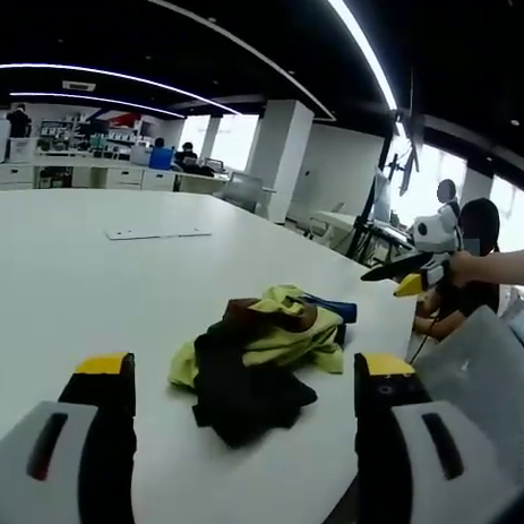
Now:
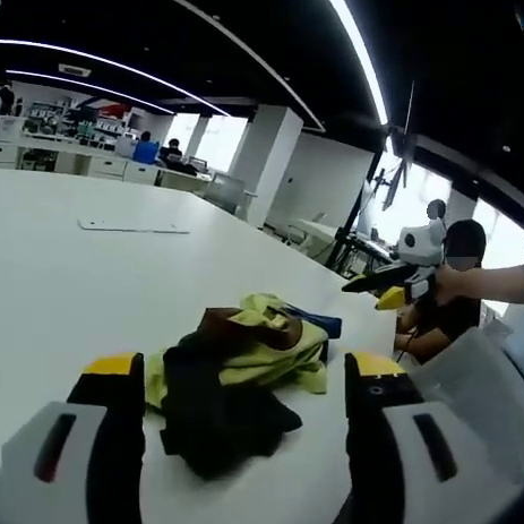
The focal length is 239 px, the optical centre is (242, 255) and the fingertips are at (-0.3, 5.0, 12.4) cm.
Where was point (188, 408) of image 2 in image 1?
[215, 387]
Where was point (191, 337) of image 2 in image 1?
[218, 326]
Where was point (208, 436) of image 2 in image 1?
[234, 409]
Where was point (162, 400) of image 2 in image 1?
[194, 379]
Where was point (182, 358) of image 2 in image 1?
[210, 344]
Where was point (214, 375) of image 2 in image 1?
[238, 357]
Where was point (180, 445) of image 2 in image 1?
[210, 419]
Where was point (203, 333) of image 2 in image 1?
[227, 321]
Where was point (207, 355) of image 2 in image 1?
[231, 341]
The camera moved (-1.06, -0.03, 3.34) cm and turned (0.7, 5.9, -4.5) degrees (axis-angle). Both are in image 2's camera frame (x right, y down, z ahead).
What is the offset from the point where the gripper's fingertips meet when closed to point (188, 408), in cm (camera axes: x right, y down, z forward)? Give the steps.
Match in image 1: (215, 387)
Lens distortion: too large to triangulate
Depth by eye ≈ 14.5 cm
Right of the camera ≈ -3.9 cm
Down from the camera ≈ 11.2 cm
From the fingertips = (right, down, depth) − fingertips = (-3.9, 11.2, 14.5) − (-0.3, 5.0, 12.4) = (-3.6, 6.2, 2.1) cm
Would the fingertips close on that exact spot? no
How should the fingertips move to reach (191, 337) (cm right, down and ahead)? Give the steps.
Match in image 1: (218, 326)
Lens distortion: too large to triangulate
Depth by eye ≈ 19.4 cm
Right of the camera ≈ -4.3 cm
Down from the camera ≈ 7.1 cm
From the fingertips = (right, down, depth) − fingertips = (-4.3, 7.1, 19.4) − (-0.3, 5.0, 12.4) = (-4.0, 2.1, 7.0) cm
Would the fingertips close on that exact spot? no
